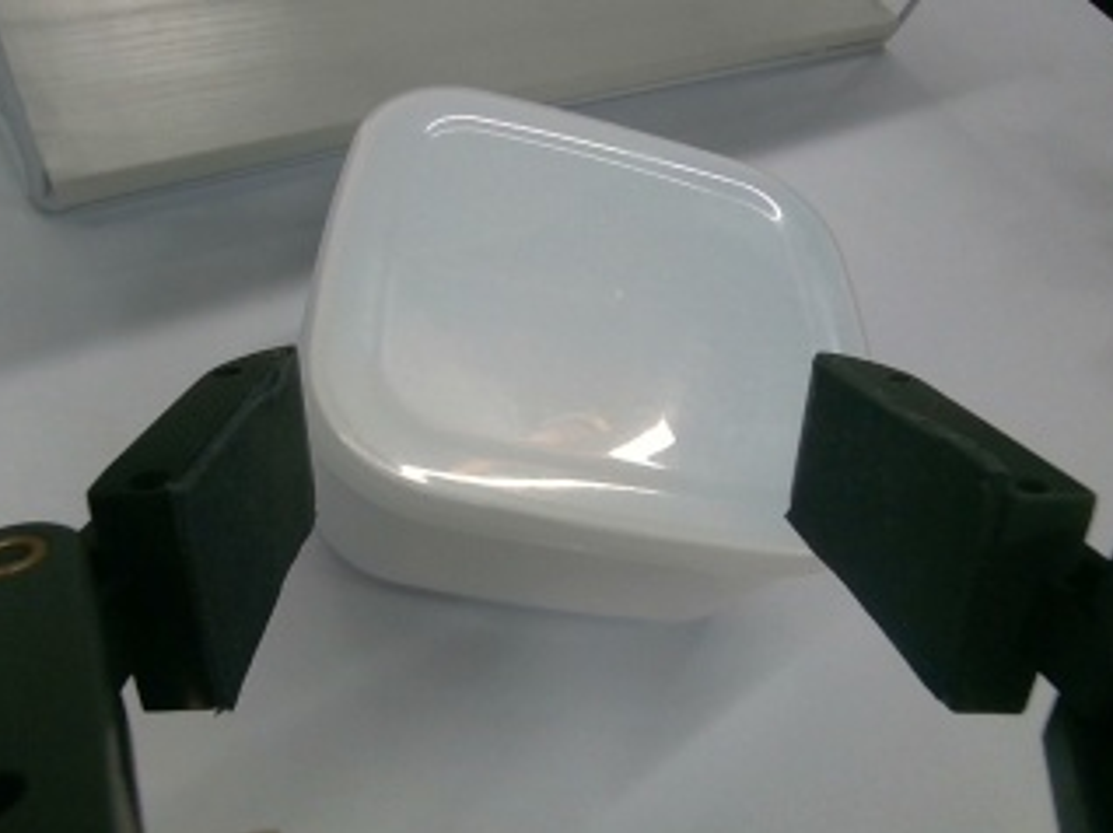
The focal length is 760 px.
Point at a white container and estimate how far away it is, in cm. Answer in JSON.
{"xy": [579, 306], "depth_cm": 16.5}
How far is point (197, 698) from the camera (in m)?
0.079
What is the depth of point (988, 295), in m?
0.311
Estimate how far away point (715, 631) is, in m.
0.202
